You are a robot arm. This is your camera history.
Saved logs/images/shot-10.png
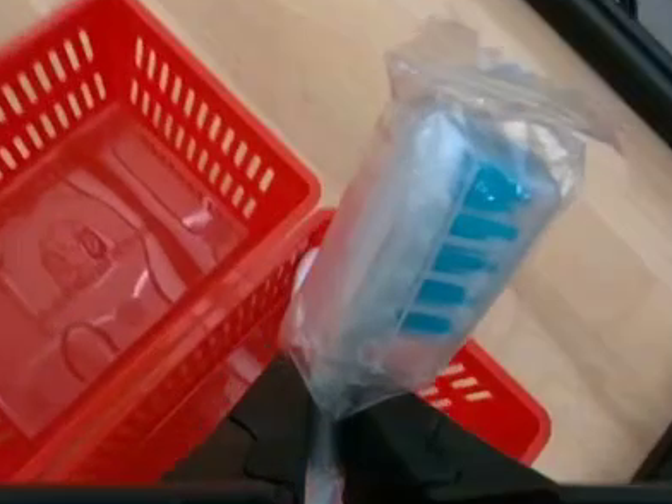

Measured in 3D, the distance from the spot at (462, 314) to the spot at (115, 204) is 18.5 centimeters.
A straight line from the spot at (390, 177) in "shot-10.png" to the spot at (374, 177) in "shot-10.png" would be 0.3 centimeters long.
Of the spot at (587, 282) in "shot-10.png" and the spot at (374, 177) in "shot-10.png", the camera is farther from the spot at (587, 282) in "shot-10.png".
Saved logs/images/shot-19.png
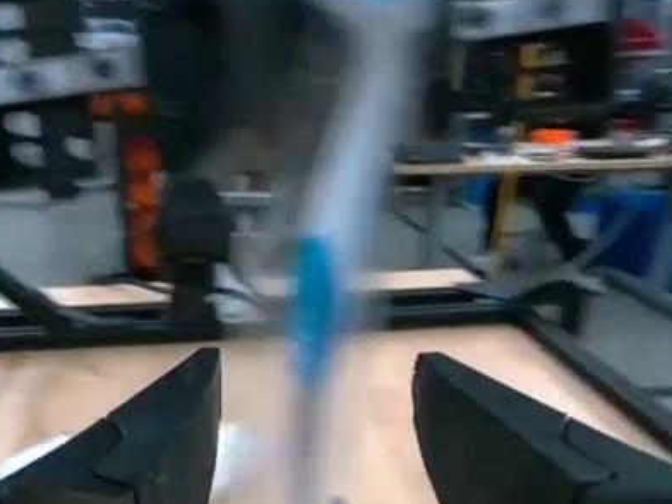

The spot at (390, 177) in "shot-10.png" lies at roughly 7.5 centimeters from the camera.
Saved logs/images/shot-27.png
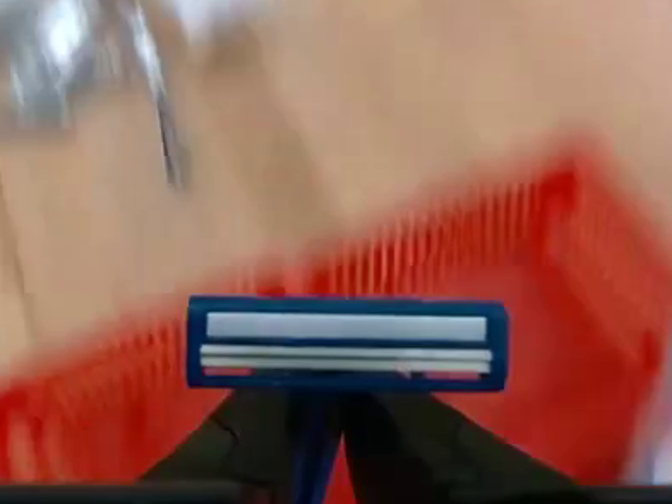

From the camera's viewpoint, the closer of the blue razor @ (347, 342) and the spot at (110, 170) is the blue razor @ (347, 342).
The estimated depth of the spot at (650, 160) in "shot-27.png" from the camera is 33.7 centimeters.
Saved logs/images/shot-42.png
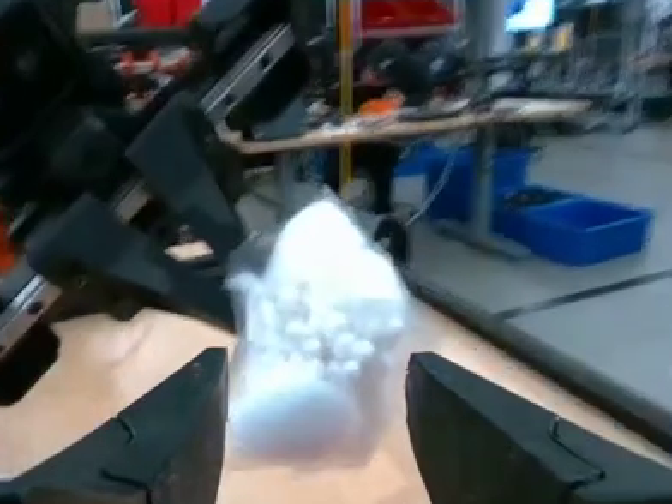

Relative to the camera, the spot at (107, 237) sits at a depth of 16.4 centimeters.
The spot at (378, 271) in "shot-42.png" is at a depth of 14.0 centimeters.
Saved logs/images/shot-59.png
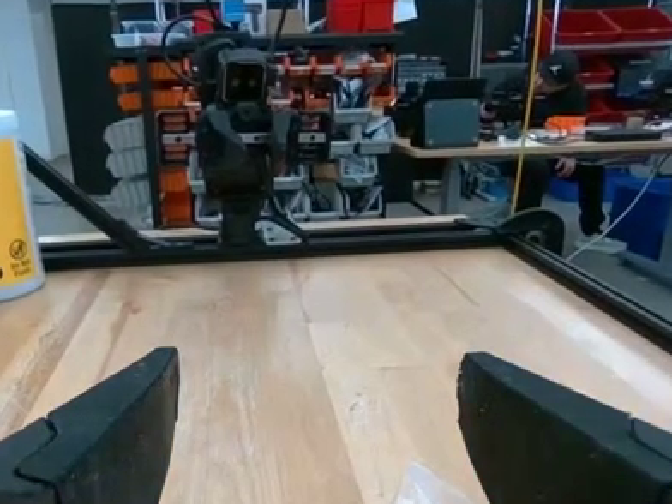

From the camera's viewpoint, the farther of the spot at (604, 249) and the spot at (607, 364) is the spot at (604, 249).
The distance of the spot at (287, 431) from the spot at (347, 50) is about 206.3 centimeters.
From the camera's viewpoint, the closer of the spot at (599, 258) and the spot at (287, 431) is the spot at (287, 431).
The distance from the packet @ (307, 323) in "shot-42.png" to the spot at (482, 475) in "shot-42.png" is 6.2 centimeters.
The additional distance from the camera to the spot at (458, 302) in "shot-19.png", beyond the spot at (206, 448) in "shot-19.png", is 58.1 centimeters.
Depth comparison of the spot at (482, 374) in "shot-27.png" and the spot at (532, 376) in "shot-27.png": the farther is the spot at (532, 376) in "shot-27.png".
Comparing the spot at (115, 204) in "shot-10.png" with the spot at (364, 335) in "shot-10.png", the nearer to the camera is the spot at (364, 335) in "shot-10.png".
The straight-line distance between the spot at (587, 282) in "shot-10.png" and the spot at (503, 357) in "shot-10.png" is 6.1 centimeters.
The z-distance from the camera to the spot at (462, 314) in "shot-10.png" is 8.0 centimeters.
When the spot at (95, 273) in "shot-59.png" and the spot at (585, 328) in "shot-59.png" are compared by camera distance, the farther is the spot at (95, 273) in "shot-59.png".
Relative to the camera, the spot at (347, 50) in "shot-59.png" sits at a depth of 221.6 centimeters.
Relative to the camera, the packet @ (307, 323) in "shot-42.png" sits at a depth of 13.2 centimeters.
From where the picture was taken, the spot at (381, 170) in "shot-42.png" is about 319.0 centimeters away.
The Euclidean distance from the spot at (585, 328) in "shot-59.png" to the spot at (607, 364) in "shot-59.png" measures 5.9 centimeters.
